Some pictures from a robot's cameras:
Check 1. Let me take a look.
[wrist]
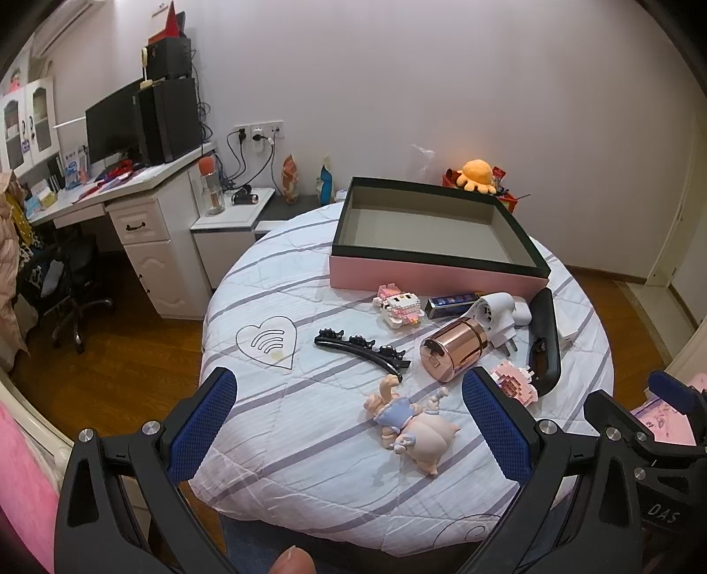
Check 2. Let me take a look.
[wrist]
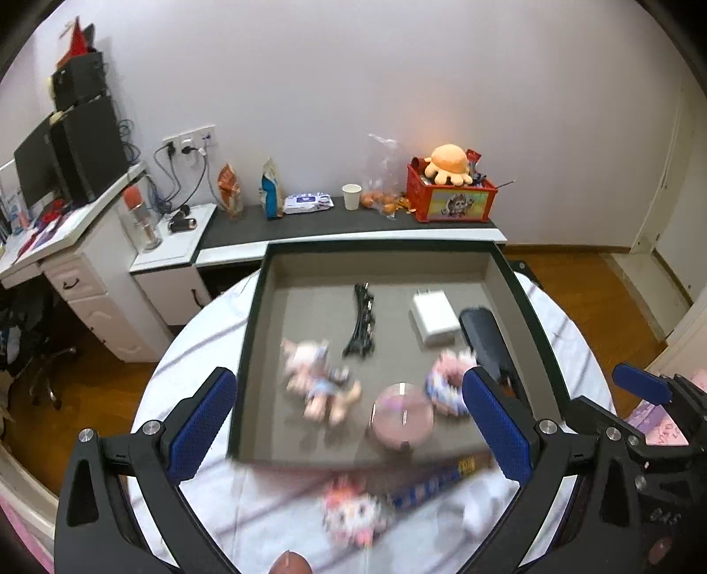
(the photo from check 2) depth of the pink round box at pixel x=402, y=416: 175mm
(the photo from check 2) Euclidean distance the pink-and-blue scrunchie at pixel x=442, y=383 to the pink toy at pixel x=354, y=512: 131mm
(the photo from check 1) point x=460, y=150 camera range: 1114mm
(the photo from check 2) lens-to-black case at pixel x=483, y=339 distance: 261mm
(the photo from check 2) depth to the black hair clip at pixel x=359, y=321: 283mm
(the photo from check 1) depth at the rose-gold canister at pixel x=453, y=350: 218mm
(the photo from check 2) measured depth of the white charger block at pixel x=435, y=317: 272mm
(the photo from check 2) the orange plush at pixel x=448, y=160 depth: 874mm
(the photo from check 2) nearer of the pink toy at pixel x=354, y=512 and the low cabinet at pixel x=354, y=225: The pink toy
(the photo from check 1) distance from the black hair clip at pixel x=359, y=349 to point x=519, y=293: 223mm
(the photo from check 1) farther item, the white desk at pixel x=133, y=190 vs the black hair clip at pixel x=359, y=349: The white desk
